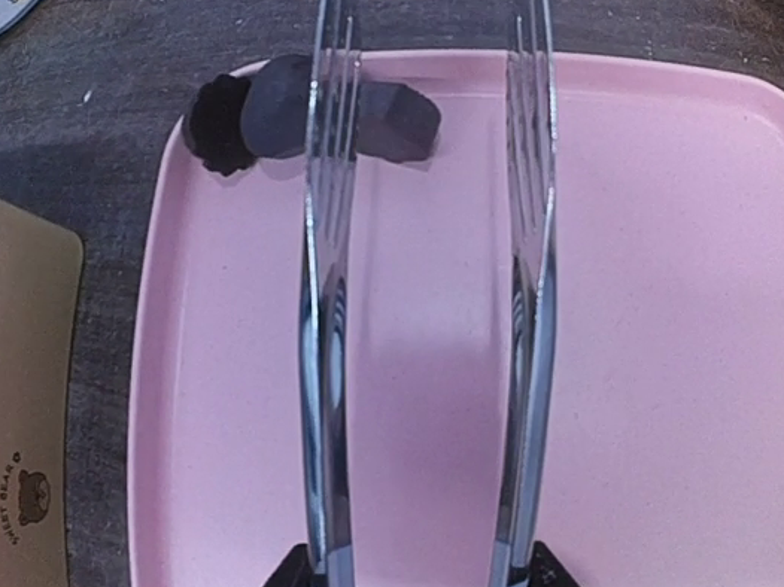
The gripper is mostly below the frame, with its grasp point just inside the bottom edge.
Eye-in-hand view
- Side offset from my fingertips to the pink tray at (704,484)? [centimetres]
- right 8.2 cm
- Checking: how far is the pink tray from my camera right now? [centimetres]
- around 12.1 cm
